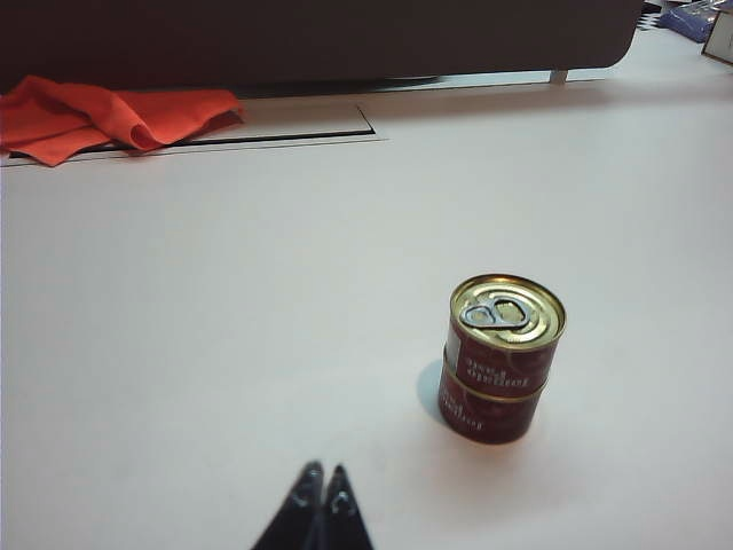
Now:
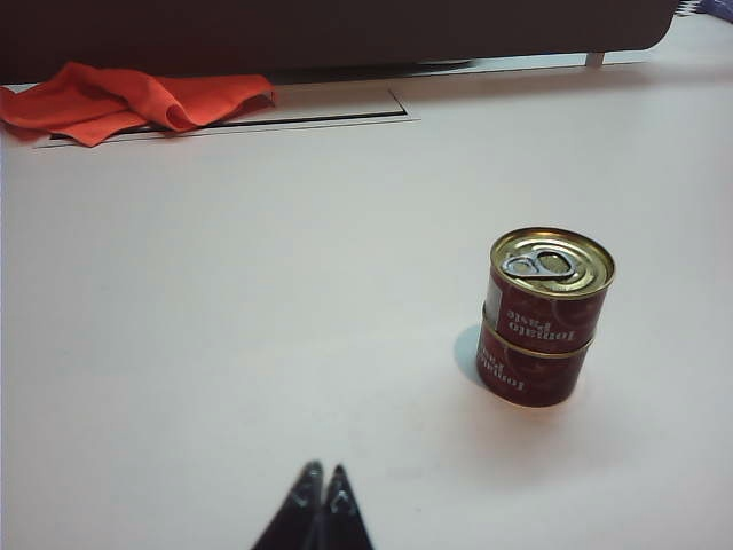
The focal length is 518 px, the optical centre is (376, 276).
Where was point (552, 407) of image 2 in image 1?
[509, 444]
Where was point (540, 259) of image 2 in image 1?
[496, 307]
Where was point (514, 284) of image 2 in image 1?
[471, 335]
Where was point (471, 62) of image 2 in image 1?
[437, 78]
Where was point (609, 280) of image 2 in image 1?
[561, 330]
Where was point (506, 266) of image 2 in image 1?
[465, 315]
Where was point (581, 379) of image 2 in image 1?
[536, 416]
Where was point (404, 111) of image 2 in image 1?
[372, 130]
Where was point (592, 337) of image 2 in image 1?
[545, 382]
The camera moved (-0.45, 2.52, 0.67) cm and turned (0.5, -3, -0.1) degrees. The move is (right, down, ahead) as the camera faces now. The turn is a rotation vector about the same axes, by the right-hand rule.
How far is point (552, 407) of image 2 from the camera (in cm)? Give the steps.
Match in image 1: (509, 444)
Lens distortion: small
With the camera's turn undone = (509, 444) rotated by (-0.5, 3, 0.1) degrees = (538, 452)
Shift in y = 452 - 407 = 45 px
Pixels from centre = 452 - 276 = 176 px
Depth = (focal length * move down - pixels from centre * move ahead) / shift = (518 * 2.52 - 176 * 0.67) / 45 = (1305.36 - 117.92) / 45 = 1187.44 / 45 = 26.4 cm
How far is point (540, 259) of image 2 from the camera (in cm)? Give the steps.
Match in image 1: (496, 307)
Lens distortion: small
With the camera's turn undone = (496, 307) rotated by (-0.5, 3, 0.1) degrees = (525, 312)
Shift in y = 312 - 259 = 53 px
Pixels from centre = 312 - 276 = 36 px
Depth = (focal length * move down - pixels from centre * move ahead) / shift = (518 * 2.52 - 36 * 0.67) / 53 = (1305.36 - 24.12) / 53 = 1281.24 / 53 = 24.2 cm
